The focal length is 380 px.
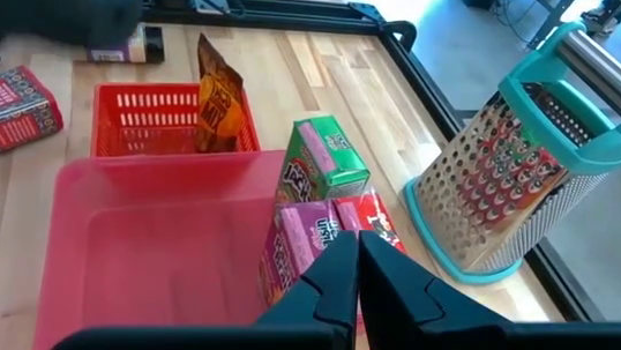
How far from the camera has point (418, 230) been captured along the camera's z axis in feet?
1.430

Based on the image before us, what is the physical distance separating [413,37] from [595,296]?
1.543 m

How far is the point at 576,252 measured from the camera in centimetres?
168.4

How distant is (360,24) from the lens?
2.292ft

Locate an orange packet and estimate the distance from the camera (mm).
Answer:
[217,99], 399 mm

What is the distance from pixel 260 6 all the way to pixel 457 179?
1.546 feet

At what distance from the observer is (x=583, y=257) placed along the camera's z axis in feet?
5.483

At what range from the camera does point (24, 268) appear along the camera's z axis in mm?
322

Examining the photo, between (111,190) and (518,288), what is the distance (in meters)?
0.446

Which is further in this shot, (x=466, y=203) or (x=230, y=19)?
(x=230, y=19)

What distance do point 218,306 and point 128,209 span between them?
134 mm

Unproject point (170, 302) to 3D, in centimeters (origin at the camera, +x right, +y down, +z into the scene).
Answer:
(-12.2, 11.1, 32.9)

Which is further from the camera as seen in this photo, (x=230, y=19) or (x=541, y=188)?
(x=230, y=19)

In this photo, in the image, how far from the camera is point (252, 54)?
591 millimetres

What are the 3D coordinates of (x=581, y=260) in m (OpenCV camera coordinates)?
(1.258, 0.396, 1.659)

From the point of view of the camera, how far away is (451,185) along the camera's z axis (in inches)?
15.64

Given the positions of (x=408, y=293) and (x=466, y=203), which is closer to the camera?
(x=408, y=293)

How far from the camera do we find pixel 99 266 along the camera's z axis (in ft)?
1.102

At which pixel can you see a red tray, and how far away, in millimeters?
(159,119), 441 millimeters
